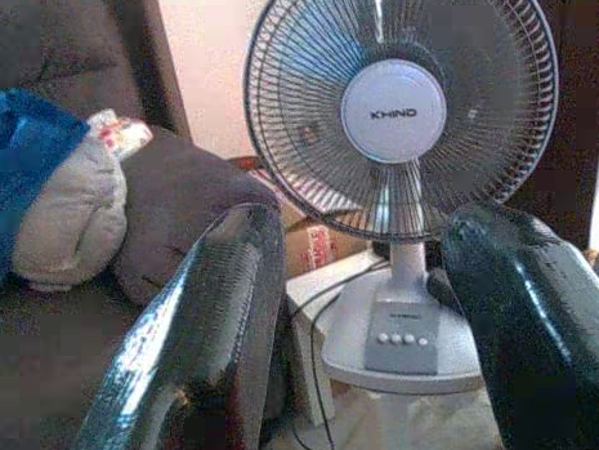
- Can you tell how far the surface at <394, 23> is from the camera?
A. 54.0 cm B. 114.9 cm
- A
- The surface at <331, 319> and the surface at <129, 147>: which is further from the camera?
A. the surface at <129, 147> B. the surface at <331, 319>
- A
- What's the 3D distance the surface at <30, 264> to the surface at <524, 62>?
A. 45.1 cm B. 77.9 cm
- B
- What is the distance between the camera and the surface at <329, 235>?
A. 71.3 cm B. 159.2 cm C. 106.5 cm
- C
